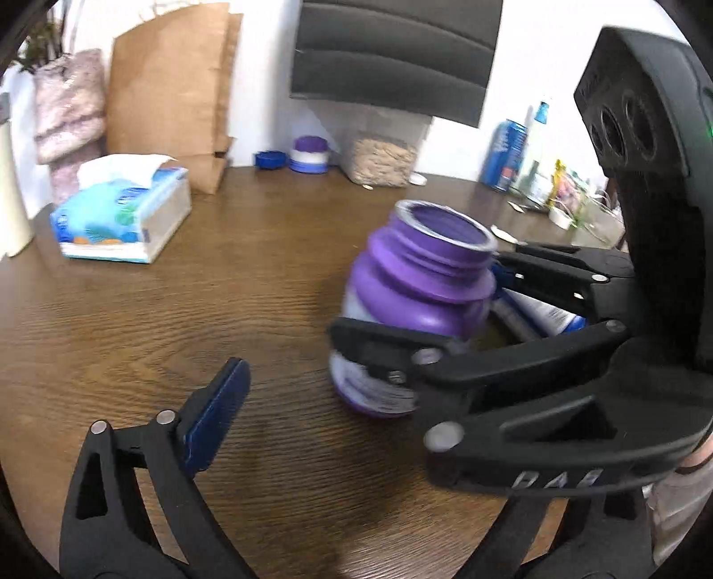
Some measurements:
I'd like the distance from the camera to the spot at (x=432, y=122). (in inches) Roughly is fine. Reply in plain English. The spot at (x=432, y=122) lies at roughly 17 in from the camera.
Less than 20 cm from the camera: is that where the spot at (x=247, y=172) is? no
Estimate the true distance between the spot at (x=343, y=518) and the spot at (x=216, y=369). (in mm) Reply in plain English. The distance separating the spot at (x=343, y=518) and the spot at (x=216, y=369) is roughly 108 mm.
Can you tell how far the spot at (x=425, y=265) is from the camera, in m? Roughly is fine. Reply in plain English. The depth of the spot at (x=425, y=265) is 0.09 m.
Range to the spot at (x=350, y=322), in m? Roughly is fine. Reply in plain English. From the lens, the spot at (x=350, y=322) is about 0.10 m away.
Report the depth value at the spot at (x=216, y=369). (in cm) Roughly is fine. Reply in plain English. The range from the camera to the spot at (x=216, y=369) is 14 cm.
